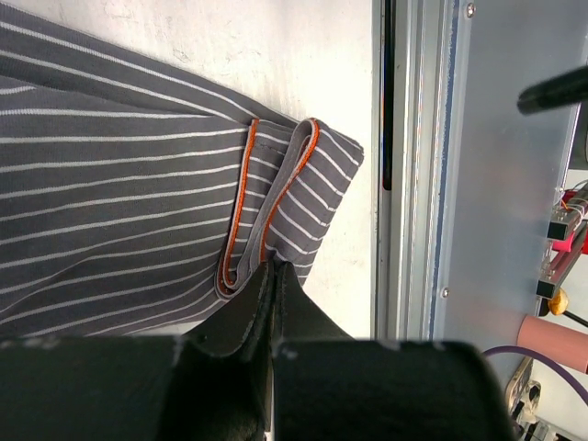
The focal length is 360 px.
**Question:** What distance is the surface at (427, 39) from the camera at? Tell me briefly.
**Answer:** Close to 248 mm.

**Question:** How far is the surface at (412, 223) away from the surface at (461, 171)? Tell me briefly.
**Answer:** approx 82 mm

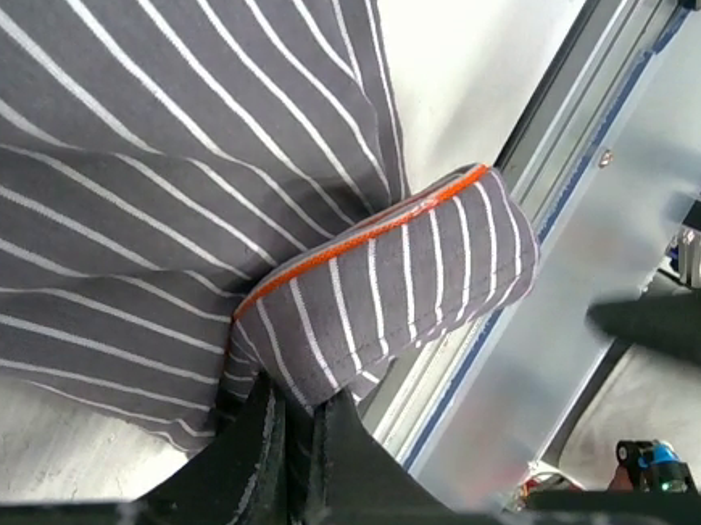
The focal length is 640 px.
**Question:** What distance is the surface at (29, 425) from the camera at? Tell me briefly.
**Answer:** Close to 120 mm.

**Question:** How far is the surface at (618, 425) away from the surface at (29, 425)? Tell me briefly.
**Answer:** approx 991 mm

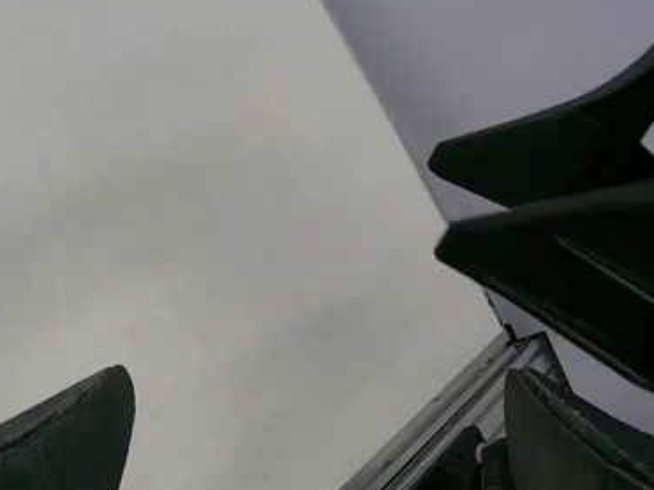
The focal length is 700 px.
**Question:** What distance is the surface at (164, 81) from the camera at? Tell me briefly.
**Answer:** Close to 671 mm.

**Question:** How far is the surface at (587, 311) away from the surface at (438, 180)? Tell me briefly.
**Answer:** approx 701 mm

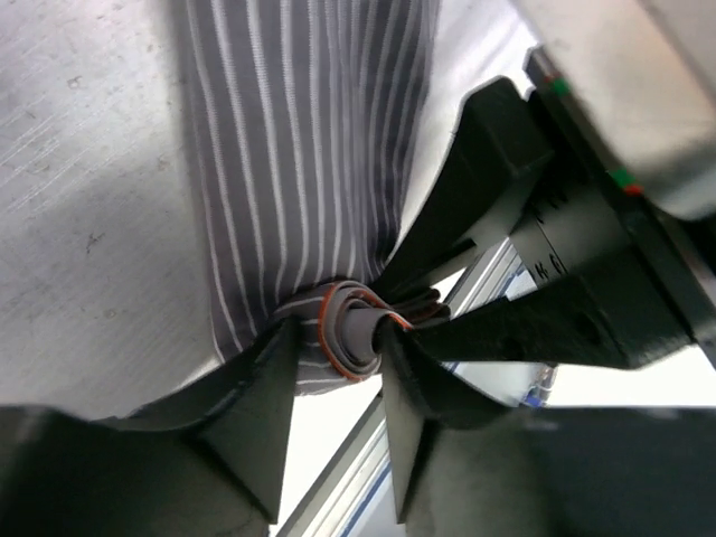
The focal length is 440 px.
**Question:** What distance is the surface at (648, 346) from the camera at? Tell me briefly.
**Answer:** Close to 85 mm.

**Question:** How far is the surface at (335, 105) away from the surface at (150, 423)? Tell me briefly.
**Answer:** approx 105 mm

